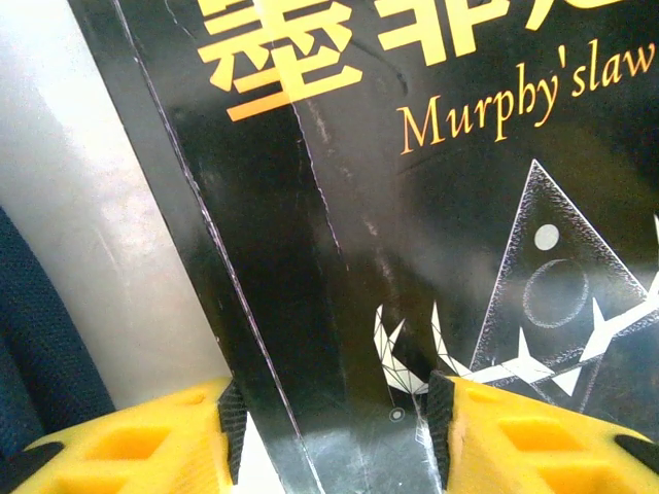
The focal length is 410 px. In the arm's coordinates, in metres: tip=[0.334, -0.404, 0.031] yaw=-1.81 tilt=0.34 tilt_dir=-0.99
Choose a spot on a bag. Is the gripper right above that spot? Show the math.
Bag: pixel (41, 340)
Spot straight below the gripper: (336, 396)
Gap right in the image ≈ -0.059 m
Gap up in the image ≈ 0.020 m
Image right, in the arm's axes = (cos(yaw), sin(yaw)) = (cos(-1.81), sin(-1.81)) = (-0.237, -0.972)
Image up, in the arm's axes = (-sin(yaw), cos(yaw)) = (0.972, -0.237)
Move = gap right · image right + gap up · image up = -0.059 · (-0.237, -0.972) + 0.020 · (0.972, -0.237) = (0.033, 0.053) m
Target = tip + move = (0.334, -0.404) + (0.033, 0.053) = (0.367, -0.351) m
Length of the move = √(0.033² + 0.053²) = 0.062 m
Lined up (within 0.02 m)? 0.062 ≥ 0.02, so no
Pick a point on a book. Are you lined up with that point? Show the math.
Book: pixel (412, 206)
Spot straight below the gripper: (336, 396)
Gap right in the image ≈ 0.014 m
Gap up in the image ≈ 0.045 m
Image right, in the arm's axes = (cos(yaw), sin(yaw)) = (cos(-1.81), sin(-1.81)) = (-0.237, -0.972)
Image up, in the arm's axes = (-sin(yaw), cos(yaw)) = (0.972, -0.237)
Move = gap right · image right + gap up · image up = 0.014 · (-0.237, -0.972) + 0.045 · (0.972, -0.237) = (0.040, -0.024) m
Target = tip + move = (0.334, -0.404) + (0.040, -0.024) = (0.374, -0.428) m
Length of the move = √(0.040² + (-0.024)²) = 0.047 m
Lined up (within 0.02 m)? 0.047 ≥ 0.02, so no
